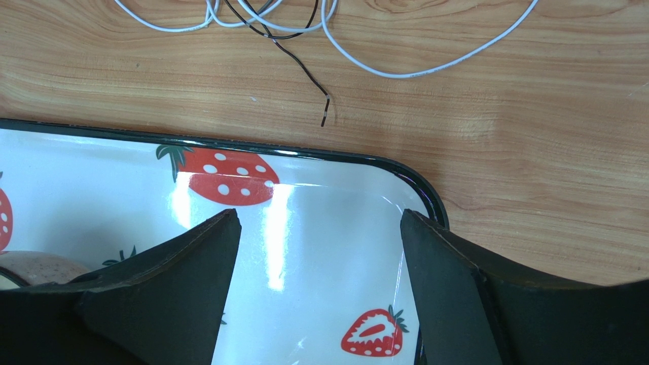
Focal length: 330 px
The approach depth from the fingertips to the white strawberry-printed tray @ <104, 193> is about 54 mm.
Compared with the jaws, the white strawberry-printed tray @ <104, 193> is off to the left.
